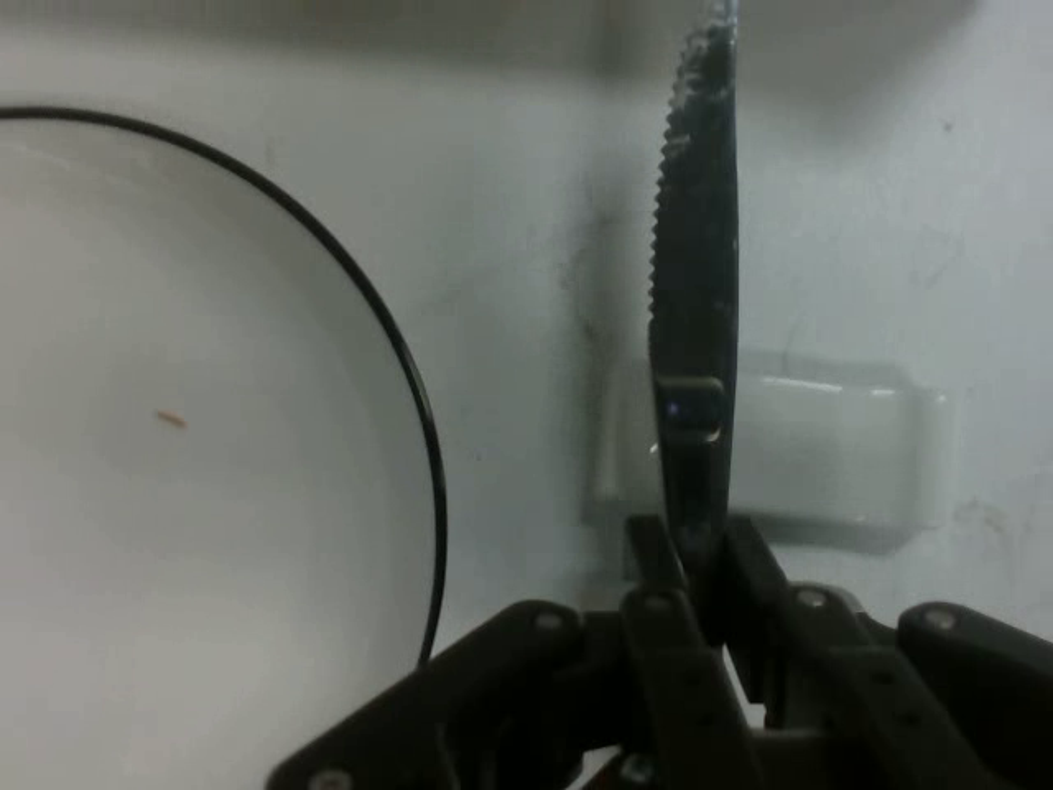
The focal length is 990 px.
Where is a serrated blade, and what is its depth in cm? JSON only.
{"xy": [693, 333], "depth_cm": 17.0}
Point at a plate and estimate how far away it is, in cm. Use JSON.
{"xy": [224, 506], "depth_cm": 22.3}
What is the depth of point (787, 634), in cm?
13.2
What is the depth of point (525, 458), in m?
0.226
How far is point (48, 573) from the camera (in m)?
0.222
